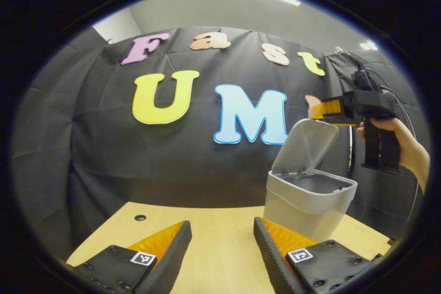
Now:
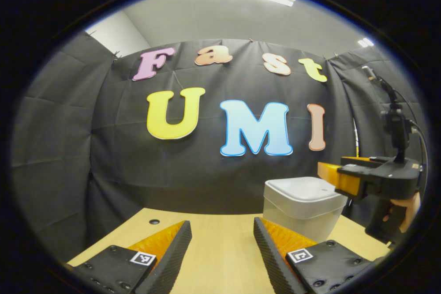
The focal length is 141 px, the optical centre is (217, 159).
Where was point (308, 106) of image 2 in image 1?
[306, 97]
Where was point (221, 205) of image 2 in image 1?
[213, 197]
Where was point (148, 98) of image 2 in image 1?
[136, 81]
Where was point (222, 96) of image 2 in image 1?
[218, 80]
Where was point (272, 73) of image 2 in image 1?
[271, 62]
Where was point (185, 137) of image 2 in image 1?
[174, 121]
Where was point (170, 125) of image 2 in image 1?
[158, 108]
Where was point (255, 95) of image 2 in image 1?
[252, 82]
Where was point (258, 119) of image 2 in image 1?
[255, 105]
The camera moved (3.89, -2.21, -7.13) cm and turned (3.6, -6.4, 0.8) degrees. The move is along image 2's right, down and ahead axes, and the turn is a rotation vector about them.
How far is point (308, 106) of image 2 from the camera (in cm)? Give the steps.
Match in image 1: (306, 97)
Lens distortion: too large to triangulate
Depth ≈ 69.5 cm
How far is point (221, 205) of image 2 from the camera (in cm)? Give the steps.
Match in image 1: (213, 197)
Lens distortion: too large to triangulate
Depth ≈ 75.6 cm
